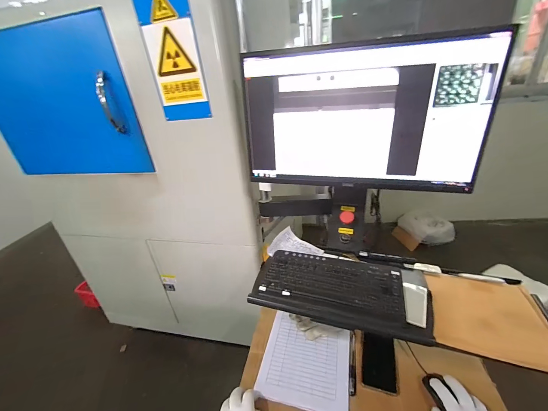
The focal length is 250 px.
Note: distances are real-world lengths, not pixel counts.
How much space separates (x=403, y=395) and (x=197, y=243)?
1.01 metres

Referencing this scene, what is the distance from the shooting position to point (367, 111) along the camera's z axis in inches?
22.70

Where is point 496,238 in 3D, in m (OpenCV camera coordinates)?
(1.496, 0.224, 1.674)

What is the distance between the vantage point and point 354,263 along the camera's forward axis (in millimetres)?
623

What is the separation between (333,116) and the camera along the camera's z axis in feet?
1.99

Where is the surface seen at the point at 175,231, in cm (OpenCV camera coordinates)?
(-46.0, 12.4, 116.6)

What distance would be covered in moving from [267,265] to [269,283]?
0.07m

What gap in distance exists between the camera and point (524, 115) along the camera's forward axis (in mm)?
1931

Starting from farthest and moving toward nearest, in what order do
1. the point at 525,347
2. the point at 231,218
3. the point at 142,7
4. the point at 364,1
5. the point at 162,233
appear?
the point at 364,1, the point at 231,218, the point at 162,233, the point at 142,7, the point at 525,347

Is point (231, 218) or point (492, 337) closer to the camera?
point (492, 337)

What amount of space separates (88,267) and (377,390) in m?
1.42

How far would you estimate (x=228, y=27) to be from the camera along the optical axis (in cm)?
65.5

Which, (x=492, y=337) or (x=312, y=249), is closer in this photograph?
(x=492, y=337)

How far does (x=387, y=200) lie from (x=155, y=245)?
1709mm

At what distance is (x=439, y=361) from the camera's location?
0.59 metres

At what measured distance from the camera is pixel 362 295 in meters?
0.54

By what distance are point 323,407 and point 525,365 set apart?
37.9cm

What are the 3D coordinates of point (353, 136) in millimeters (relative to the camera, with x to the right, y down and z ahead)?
(197, -171, 615)

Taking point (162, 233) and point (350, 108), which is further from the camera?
point (162, 233)

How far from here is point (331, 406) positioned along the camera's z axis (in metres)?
0.54

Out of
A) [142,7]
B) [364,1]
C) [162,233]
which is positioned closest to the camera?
[142,7]

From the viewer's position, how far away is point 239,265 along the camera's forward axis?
141.8 cm

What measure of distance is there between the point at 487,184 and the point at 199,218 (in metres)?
2.52
